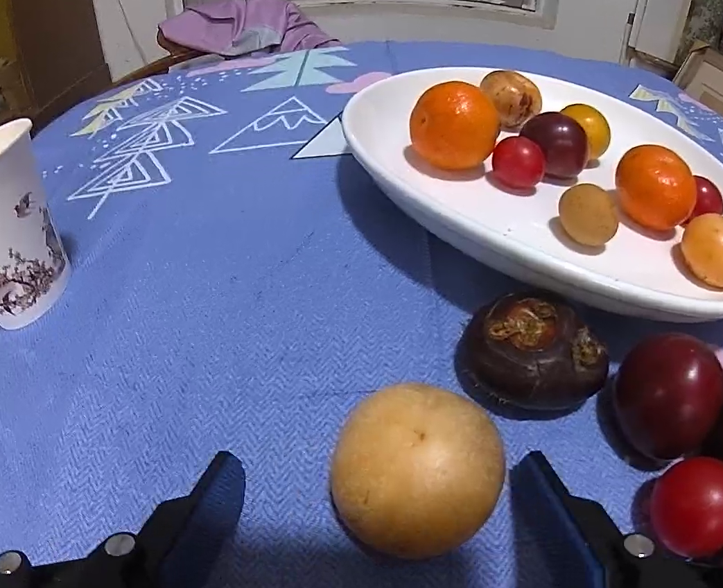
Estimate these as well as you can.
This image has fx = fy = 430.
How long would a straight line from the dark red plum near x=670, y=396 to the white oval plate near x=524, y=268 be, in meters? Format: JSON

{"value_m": 0.061}

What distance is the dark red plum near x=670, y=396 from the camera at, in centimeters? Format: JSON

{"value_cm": 9.5}

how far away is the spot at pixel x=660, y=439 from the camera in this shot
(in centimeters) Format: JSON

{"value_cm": 9.7}

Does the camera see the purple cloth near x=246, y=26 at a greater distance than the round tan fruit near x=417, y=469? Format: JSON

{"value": true}

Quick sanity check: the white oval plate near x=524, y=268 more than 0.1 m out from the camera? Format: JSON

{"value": true}

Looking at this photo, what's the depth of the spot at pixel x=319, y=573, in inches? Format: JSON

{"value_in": 3.7}

